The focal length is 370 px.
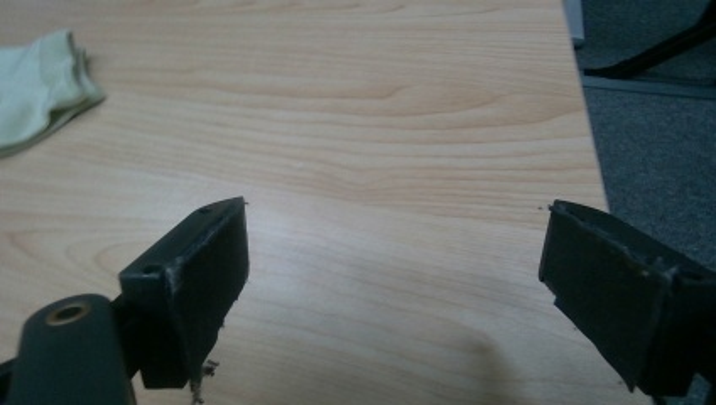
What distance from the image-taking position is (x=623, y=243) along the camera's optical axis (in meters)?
0.070

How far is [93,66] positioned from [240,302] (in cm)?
21.7

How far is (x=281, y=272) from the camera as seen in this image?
0.463 feet

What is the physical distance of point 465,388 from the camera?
11.3cm

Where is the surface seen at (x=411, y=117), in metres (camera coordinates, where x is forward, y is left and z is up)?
(0.188, -0.028, 0.044)

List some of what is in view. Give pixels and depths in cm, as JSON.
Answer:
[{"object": "sock", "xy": [37, 88], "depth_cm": 21.4}]

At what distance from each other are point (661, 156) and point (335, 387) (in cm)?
114.9

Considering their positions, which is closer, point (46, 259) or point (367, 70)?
point (46, 259)

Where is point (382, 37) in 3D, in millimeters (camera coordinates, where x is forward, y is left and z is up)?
(238, -17, 108)

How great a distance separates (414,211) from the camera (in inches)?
6.04

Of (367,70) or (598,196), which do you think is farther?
(367,70)

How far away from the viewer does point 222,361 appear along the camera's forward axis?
12.2cm

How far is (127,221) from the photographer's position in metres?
0.162

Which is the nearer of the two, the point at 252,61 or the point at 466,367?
the point at 466,367

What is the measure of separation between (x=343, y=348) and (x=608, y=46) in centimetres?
150.9

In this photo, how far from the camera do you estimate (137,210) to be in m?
0.165

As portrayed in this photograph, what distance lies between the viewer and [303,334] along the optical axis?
12.6 cm
